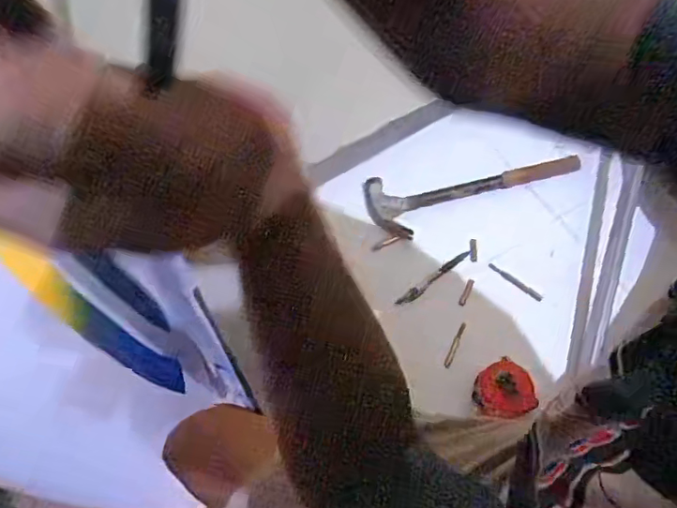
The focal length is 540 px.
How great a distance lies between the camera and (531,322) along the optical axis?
2.500 ft

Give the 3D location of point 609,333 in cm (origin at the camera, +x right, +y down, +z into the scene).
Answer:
(36.5, 10.7, 72.4)

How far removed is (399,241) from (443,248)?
0.067 metres

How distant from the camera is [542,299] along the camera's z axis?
77.3 centimetres

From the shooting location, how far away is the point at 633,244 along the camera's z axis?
731 mm

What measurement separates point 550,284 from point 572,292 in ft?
0.103

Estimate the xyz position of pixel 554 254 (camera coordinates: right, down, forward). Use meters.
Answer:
(0.319, 0.001, 0.793)

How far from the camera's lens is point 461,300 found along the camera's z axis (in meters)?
0.778

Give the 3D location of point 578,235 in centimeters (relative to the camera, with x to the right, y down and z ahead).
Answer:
(35.4, -2.7, 79.3)

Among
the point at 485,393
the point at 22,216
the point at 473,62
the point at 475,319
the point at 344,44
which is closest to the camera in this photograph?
the point at 22,216

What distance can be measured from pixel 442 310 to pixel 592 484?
0.531 m

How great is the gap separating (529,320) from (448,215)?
0.196 meters

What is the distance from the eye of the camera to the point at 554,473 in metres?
0.269

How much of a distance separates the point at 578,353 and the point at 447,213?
0.893 ft

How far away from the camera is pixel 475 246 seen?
0.810 m

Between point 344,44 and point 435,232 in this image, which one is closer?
point 344,44

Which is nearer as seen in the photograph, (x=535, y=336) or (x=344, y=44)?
(x=344, y=44)

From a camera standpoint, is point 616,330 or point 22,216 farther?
point 616,330

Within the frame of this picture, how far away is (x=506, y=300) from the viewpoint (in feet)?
2.553

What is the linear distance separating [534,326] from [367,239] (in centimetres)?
27.1

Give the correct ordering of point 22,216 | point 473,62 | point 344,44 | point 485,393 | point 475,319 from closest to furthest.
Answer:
1. point 22,216
2. point 344,44
3. point 473,62
4. point 485,393
5. point 475,319

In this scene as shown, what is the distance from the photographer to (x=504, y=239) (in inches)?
31.94

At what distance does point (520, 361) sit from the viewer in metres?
0.739
